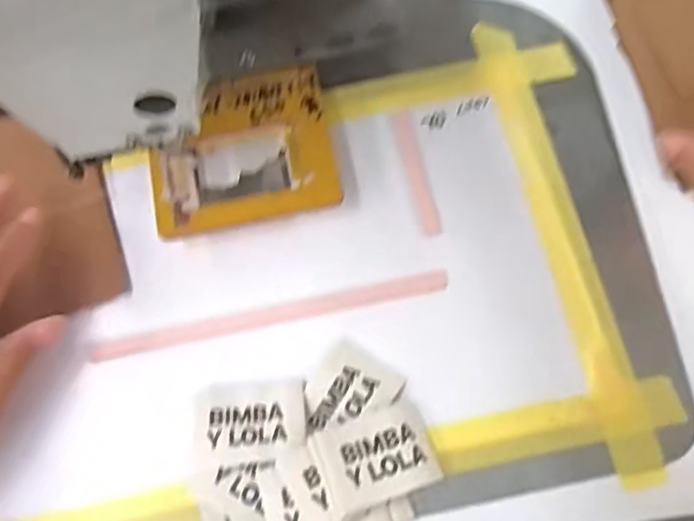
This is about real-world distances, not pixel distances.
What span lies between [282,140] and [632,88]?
21.1 cm

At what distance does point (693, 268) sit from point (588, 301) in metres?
0.06

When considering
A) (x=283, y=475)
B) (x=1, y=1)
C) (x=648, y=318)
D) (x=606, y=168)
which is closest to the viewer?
(x=1, y=1)

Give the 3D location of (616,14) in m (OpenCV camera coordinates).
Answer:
(0.171, -0.156, 0.398)

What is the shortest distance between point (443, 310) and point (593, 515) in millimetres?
121

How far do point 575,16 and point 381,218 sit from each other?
19.1 centimetres

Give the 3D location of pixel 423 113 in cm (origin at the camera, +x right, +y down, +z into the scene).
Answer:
(4.7, -9.1, 38.5)

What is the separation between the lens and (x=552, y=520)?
1.003 ft

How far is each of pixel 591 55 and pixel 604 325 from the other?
174 millimetres

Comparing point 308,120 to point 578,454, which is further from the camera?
point 308,120

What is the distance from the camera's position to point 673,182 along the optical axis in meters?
0.36

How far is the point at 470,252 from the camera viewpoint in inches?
13.90

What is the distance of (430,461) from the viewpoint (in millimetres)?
306

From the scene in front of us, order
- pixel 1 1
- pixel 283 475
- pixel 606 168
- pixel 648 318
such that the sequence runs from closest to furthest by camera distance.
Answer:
pixel 1 1 < pixel 283 475 < pixel 648 318 < pixel 606 168

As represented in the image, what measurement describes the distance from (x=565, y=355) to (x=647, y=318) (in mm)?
49

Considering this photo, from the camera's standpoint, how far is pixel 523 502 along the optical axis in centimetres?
30.9

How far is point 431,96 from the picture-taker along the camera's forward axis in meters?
0.39

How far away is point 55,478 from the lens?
1.051 feet

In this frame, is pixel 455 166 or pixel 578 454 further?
pixel 455 166

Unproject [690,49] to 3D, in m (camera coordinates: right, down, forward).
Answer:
(0.202, -0.124, 0.372)

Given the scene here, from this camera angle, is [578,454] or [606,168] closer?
[578,454]

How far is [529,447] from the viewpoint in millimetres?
318

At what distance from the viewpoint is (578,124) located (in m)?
0.38
